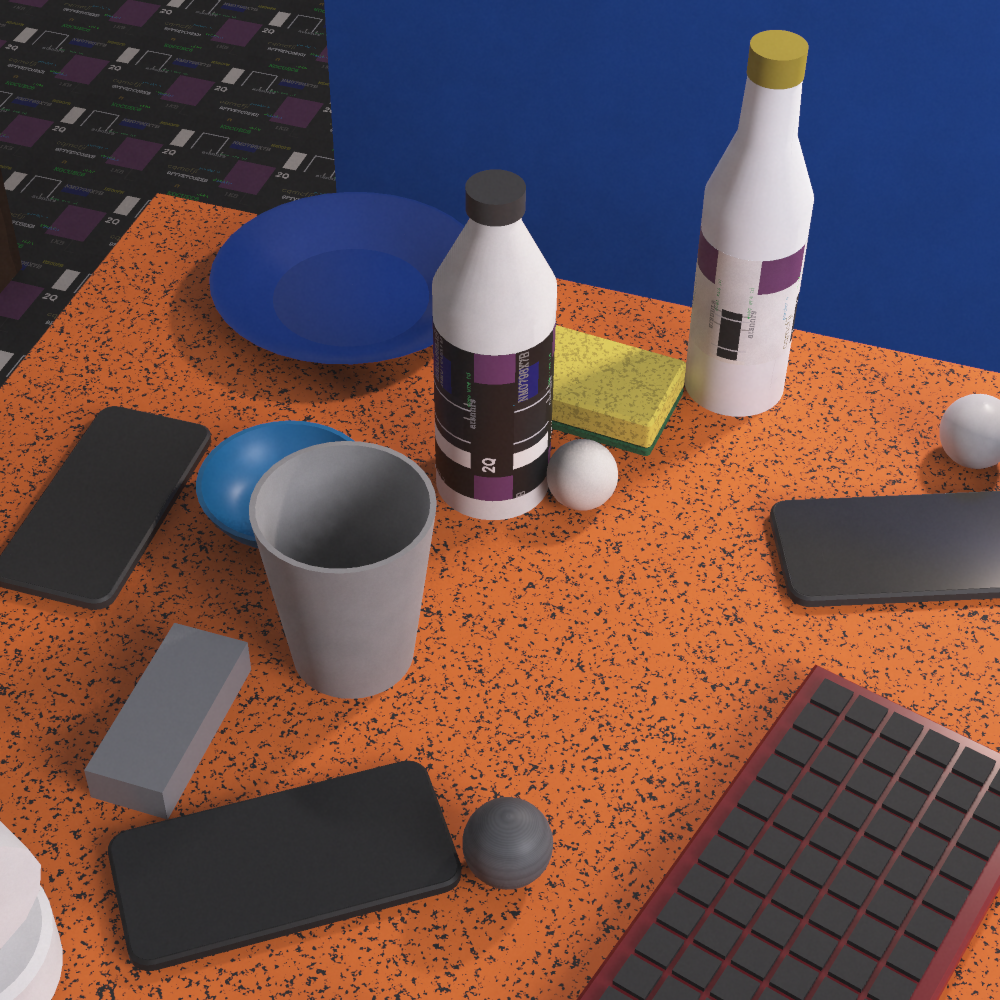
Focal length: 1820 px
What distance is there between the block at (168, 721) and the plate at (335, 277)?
roughly 37.8 centimetres
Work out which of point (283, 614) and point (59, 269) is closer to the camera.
point (283, 614)
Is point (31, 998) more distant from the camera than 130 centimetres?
no
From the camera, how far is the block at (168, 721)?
roughly 88.5 centimetres
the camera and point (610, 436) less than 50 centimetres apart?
no
